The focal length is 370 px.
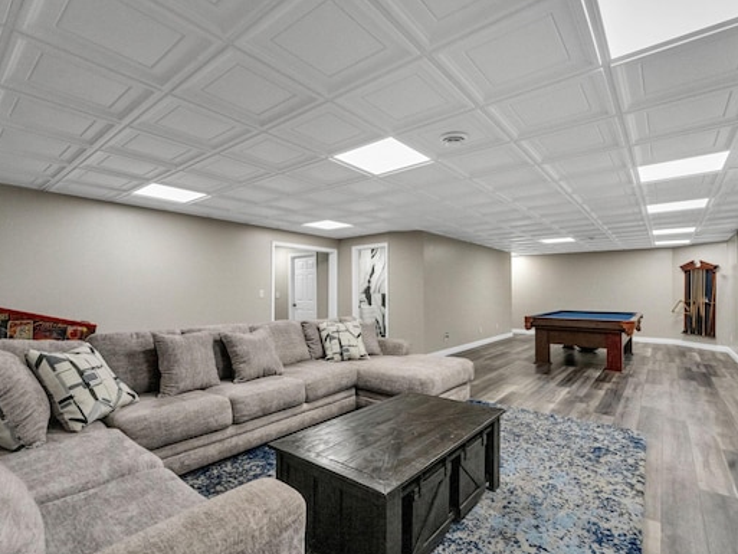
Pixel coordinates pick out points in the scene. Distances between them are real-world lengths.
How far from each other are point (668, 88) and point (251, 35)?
2.25 meters

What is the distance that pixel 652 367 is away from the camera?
6279mm

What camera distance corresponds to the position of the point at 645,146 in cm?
297

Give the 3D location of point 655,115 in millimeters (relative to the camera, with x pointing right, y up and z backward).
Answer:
(1836, 1036, -2486)

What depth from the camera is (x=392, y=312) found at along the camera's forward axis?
22.9 feet

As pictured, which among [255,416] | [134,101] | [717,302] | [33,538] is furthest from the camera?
[717,302]

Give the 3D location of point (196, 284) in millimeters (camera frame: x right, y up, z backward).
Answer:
(-2532, -108, -5379)

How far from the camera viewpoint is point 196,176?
3.60m

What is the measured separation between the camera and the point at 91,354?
2303 mm

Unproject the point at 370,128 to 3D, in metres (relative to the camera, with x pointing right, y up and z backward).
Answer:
(0.00, 1.03, -2.63)

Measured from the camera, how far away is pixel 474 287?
28.0ft

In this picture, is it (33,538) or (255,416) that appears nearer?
(33,538)

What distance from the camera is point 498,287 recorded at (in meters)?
9.72

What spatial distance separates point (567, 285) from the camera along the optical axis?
1055 centimetres

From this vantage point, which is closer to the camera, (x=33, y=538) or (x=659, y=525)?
(x=33, y=538)

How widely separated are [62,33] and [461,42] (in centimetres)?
180

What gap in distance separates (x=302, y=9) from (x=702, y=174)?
13.2ft

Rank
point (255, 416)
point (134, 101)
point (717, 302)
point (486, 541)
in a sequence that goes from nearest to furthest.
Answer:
point (486, 541), point (134, 101), point (255, 416), point (717, 302)

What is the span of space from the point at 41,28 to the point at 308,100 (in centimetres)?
125

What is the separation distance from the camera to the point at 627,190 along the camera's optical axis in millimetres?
4188

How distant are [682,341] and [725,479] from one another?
8.01 m

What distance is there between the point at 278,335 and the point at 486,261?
664 cm

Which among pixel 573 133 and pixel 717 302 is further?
pixel 717 302
